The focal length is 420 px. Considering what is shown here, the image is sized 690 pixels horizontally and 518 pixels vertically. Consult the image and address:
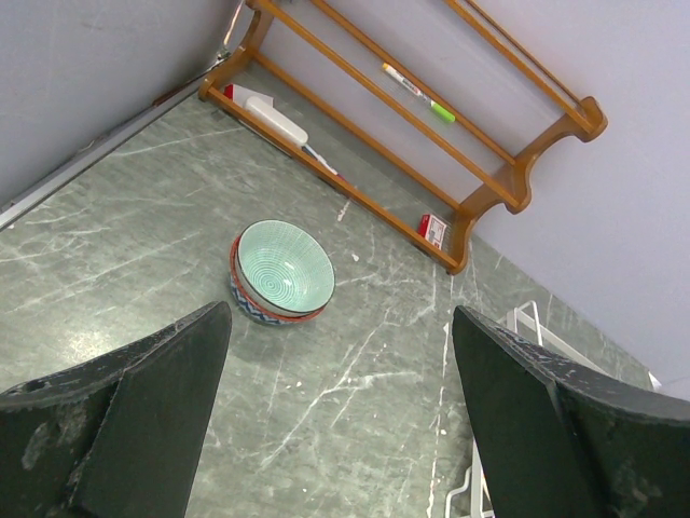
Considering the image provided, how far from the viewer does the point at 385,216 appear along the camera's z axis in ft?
2.192

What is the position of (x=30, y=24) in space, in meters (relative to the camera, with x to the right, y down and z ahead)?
(-0.227, -0.173, 0.304)

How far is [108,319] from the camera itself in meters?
0.379

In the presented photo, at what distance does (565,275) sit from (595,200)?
0.185 metres

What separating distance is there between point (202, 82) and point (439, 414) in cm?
55.1

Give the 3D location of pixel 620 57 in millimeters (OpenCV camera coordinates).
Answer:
(400, -295, 603)

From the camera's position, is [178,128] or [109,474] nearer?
[109,474]

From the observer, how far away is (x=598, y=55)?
0.608m

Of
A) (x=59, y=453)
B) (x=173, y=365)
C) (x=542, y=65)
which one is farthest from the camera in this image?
(x=542, y=65)

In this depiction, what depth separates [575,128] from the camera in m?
0.611

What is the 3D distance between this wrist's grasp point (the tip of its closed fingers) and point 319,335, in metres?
0.359

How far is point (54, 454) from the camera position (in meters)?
0.062

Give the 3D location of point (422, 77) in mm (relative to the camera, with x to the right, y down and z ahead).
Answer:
(129, -304, 689)

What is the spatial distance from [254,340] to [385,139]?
19.11 inches

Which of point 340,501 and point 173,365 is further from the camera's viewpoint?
point 340,501

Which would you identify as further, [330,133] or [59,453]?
[330,133]

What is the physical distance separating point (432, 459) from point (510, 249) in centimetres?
51.3

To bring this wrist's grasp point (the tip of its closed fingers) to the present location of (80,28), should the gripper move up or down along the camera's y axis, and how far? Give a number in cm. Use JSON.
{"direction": "up", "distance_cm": 21.6}

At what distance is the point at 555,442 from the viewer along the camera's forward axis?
3.04 inches

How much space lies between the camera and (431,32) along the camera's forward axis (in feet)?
2.107

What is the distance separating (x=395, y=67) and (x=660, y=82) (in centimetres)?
38.7

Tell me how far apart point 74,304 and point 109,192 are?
0.452 feet

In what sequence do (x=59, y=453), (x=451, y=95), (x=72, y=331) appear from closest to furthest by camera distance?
(x=59, y=453) → (x=72, y=331) → (x=451, y=95)

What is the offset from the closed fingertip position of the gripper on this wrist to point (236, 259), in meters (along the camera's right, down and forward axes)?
(-0.105, -0.021, 0.259)

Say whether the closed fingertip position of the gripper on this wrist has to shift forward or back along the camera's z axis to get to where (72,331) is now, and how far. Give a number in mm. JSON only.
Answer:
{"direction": "forward", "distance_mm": 208}

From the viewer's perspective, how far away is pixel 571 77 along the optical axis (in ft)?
2.090

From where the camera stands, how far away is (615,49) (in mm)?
598
